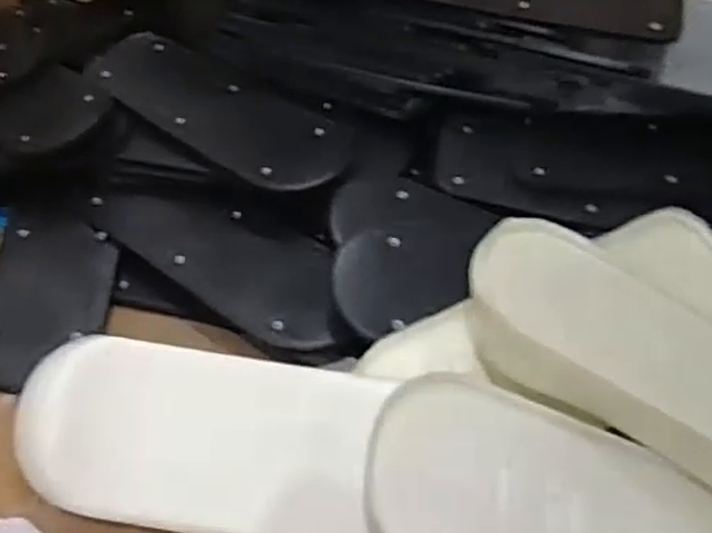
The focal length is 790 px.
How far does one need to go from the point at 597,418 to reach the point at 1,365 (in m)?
0.597

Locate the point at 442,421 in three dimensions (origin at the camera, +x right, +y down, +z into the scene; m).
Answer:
(0.064, 0.117, 0.628)

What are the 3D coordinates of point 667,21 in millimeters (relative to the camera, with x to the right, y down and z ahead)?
(370, -297, 967)

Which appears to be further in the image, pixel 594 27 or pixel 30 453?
pixel 594 27

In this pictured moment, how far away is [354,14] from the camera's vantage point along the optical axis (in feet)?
3.434

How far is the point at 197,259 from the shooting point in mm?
954

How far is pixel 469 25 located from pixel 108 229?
0.538 metres

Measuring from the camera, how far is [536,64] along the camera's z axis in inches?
39.83

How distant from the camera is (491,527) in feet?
2.061

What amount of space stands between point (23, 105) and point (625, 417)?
82.1 cm

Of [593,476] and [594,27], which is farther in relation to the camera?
[594,27]

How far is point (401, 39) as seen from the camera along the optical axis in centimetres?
105.0

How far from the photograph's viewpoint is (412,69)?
1061 mm

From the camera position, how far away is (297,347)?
0.850 m

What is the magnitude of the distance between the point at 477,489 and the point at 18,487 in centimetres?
41.9

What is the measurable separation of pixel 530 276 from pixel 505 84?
0.406 metres

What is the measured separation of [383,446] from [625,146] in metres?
0.575

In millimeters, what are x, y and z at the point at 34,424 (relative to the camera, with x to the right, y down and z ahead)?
(-286, 140, 694)

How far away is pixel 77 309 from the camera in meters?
0.898

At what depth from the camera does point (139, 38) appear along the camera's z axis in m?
1.167
